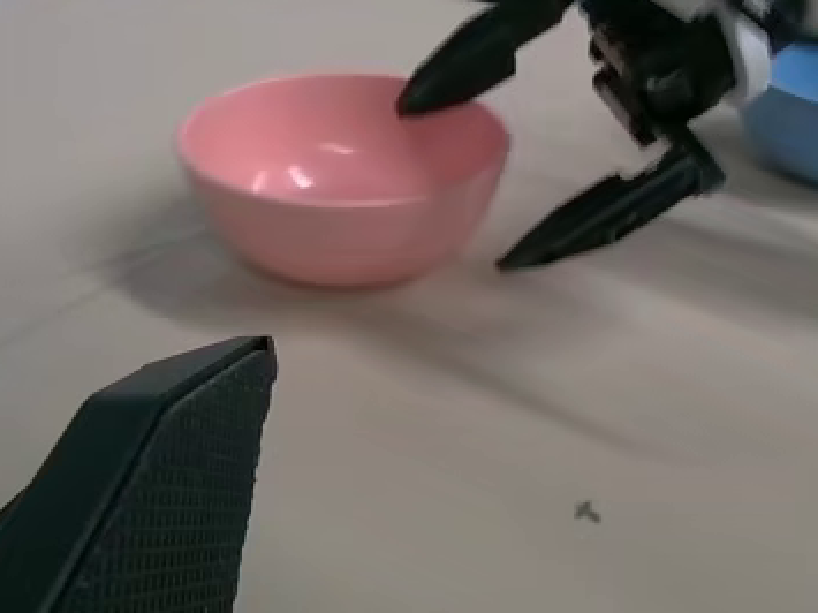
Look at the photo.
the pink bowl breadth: 11.3cm
